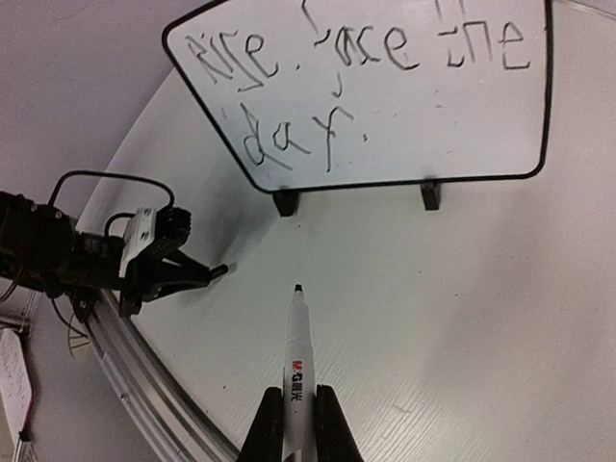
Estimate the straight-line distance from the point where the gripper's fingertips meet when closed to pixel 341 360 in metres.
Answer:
0.21

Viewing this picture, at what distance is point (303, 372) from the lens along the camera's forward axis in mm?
97

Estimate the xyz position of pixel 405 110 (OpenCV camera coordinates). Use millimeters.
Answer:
(80, -94, 235)

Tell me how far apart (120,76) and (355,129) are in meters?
0.61

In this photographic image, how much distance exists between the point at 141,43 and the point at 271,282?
0.62 m

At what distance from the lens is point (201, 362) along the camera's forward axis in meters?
0.36

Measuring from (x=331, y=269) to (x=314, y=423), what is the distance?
24.9 cm

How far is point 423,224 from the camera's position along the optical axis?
29.9 cm

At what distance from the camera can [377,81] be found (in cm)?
22.3

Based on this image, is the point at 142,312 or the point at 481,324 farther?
the point at 142,312

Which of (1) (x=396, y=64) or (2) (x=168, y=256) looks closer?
(1) (x=396, y=64)

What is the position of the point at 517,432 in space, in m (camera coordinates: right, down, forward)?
(0.178, 0.165, 0.198)

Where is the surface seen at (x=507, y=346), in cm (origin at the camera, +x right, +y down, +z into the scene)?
(17.2, 9.5, 22.8)

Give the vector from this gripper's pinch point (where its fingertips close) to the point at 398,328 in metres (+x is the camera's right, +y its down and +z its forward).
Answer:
(0.084, 0.034, 0.184)

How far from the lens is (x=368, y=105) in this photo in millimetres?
243

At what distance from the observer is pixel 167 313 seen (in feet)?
1.35

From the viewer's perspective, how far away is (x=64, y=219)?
0.24 meters

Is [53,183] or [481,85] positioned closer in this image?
[481,85]

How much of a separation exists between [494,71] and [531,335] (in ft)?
0.68

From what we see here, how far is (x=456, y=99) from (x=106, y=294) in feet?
1.80

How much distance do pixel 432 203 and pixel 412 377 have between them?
157 millimetres

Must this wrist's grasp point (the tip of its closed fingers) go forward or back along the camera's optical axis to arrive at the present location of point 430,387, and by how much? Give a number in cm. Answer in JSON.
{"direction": "forward", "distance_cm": 15.3}

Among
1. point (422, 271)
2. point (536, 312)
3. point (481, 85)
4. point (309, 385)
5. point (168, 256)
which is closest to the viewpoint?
point (309, 385)

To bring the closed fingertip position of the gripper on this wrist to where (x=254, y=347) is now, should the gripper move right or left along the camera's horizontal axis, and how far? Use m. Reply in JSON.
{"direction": "left", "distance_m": 0.052}

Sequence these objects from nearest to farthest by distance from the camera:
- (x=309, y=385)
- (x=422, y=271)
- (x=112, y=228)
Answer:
1. (x=309, y=385)
2. (x=422, y=271)
3. (x=112, y=228)

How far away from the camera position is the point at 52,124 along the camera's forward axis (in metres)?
0.53

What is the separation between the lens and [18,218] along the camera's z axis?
0.686 feet
